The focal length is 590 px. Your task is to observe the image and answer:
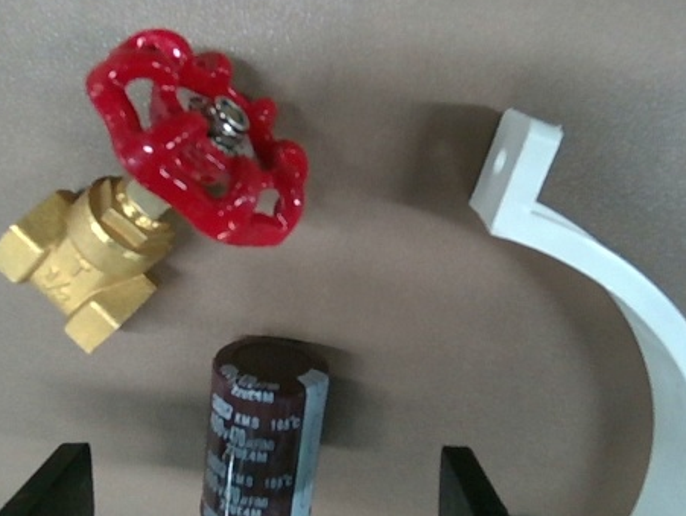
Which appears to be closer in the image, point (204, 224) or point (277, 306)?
point (204, 224)

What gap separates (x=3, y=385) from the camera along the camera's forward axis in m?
0.17

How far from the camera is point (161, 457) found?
0.570 ft

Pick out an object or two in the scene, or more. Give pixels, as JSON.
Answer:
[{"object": "brass valve", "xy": [154, 210]}]

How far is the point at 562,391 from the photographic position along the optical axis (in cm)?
16.9

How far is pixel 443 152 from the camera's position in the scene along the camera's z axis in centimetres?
15.0

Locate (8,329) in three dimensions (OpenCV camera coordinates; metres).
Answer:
(-0.095, 0.020, 0.161)

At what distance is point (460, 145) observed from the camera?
0.15 meters

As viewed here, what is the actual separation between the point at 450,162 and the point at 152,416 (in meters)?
0.11

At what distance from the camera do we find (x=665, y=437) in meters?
0.17

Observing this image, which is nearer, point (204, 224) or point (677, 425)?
point (204, 224)

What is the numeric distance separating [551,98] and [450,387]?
0.08 metres

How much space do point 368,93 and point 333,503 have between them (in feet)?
0.39

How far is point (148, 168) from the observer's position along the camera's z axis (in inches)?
3.92

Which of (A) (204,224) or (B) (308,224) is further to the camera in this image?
(B) (308,224)

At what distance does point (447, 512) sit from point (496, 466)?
3.7cm

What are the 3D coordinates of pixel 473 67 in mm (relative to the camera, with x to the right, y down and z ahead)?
(31, -46, 144)

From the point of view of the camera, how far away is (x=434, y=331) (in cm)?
16.4
